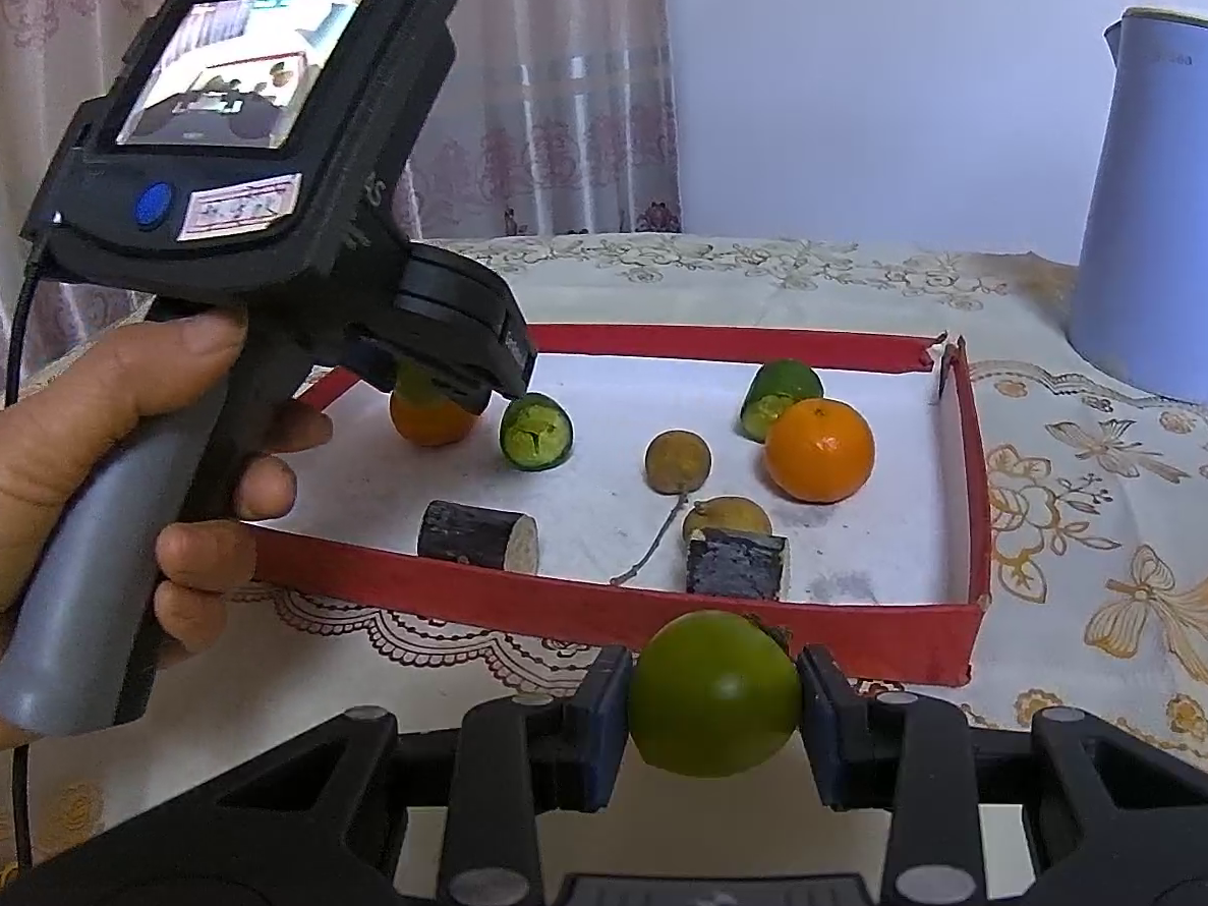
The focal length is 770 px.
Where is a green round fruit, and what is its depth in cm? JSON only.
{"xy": [716, 695], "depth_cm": 12.3}
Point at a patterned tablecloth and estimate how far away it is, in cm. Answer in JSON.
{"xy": [1180, 538], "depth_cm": 28.1}
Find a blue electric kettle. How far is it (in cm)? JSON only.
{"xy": [1200, 212], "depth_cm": 34.4}
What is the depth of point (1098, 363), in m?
0.426
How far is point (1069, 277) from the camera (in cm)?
55.8
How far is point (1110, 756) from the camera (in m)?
0.077
